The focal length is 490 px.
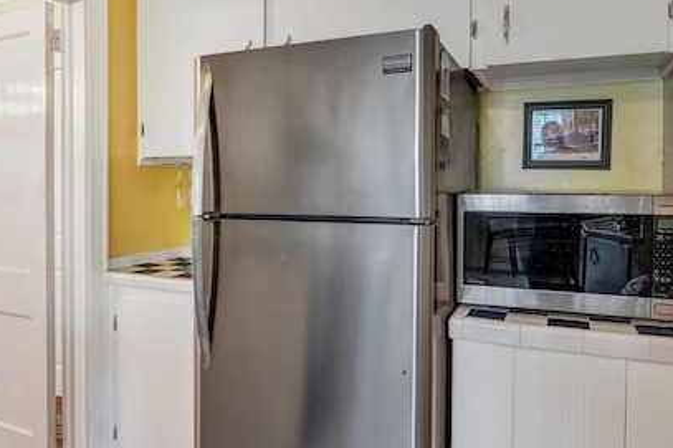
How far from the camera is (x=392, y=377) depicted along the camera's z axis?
4.00 feet

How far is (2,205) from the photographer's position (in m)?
2.15

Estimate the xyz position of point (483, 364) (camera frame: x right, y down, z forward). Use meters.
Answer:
(0.40, 0.38, 1.33)

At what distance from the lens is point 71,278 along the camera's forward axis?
2.05 meters

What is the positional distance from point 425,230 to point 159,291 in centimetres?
123

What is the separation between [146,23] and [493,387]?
1975mm

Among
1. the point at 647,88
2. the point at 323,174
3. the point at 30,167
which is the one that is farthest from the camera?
the point at 30,167

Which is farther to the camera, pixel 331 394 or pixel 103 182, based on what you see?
pixel 103 182

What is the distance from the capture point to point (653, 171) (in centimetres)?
163

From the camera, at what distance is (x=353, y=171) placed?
1227 millimetres

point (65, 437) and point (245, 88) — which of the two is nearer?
point (245, 88)

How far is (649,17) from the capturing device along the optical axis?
1290 millimetres

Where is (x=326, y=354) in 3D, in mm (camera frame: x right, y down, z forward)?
(-23, 335, 1289)

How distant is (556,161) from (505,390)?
0.88m

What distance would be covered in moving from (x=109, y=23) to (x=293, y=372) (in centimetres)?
164

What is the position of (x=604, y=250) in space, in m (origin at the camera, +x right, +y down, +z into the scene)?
(0.74, 0.07, 1.32)

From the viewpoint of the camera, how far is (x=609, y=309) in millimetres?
1317

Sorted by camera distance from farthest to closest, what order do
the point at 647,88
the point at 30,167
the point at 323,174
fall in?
the point at 30,167 > the point at 647,88 > the point at 323,174

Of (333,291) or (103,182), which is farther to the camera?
(103,182)

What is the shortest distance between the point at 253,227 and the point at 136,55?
1.28 meters

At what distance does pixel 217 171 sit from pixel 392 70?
0.57m

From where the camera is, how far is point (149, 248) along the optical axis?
234cm

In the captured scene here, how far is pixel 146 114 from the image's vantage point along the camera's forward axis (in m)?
2.14
